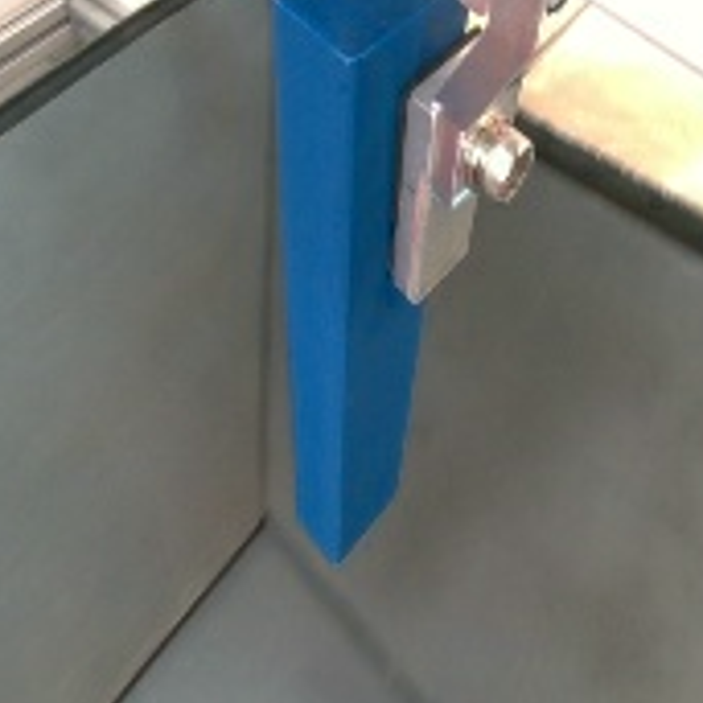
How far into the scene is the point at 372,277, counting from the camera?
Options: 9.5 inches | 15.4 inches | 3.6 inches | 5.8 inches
5.8 inches
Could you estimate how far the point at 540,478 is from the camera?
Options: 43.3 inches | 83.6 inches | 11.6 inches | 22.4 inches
11.6 inches
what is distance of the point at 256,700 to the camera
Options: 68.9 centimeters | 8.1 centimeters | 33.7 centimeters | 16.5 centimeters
33.7 centimeters
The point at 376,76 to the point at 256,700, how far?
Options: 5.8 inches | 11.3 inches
11.3 inches
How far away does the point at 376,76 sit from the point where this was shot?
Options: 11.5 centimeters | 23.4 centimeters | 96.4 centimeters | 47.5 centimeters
11.5 centimeters
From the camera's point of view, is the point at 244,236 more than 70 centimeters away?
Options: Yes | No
No
